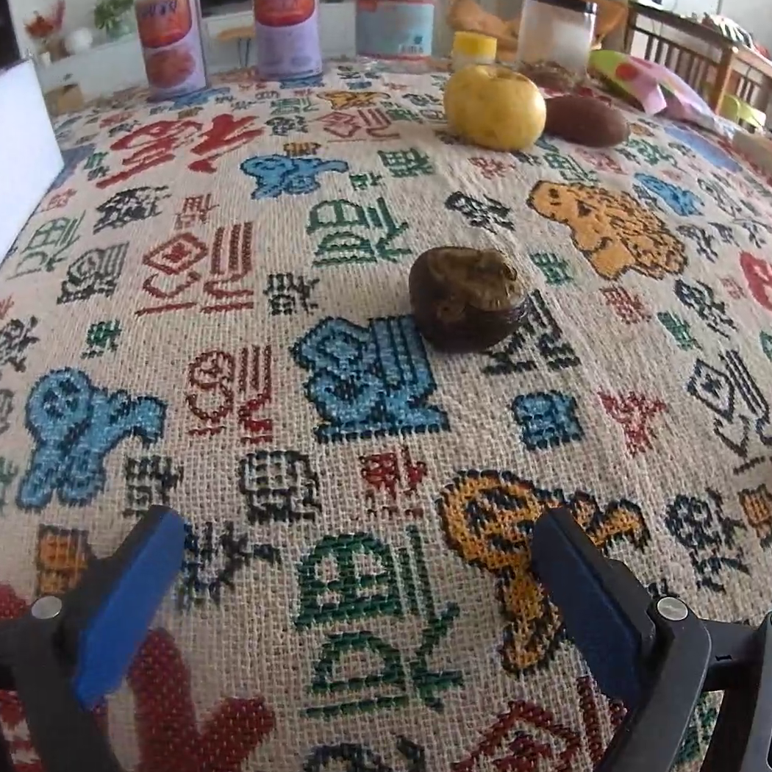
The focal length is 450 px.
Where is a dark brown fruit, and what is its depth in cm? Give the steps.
Pixel: (468, 297)
Opposite edges: (410, 299), (526, 299)
Size in the image = 526 - 410 = 116 px
Physical size ≈ 3.8 cm
Distance = focal length · physical size / size in the image = 450 · 3.8 / 116 = 14.7 cm
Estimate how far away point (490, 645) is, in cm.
9.4
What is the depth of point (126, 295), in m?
0.171
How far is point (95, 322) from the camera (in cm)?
16.2
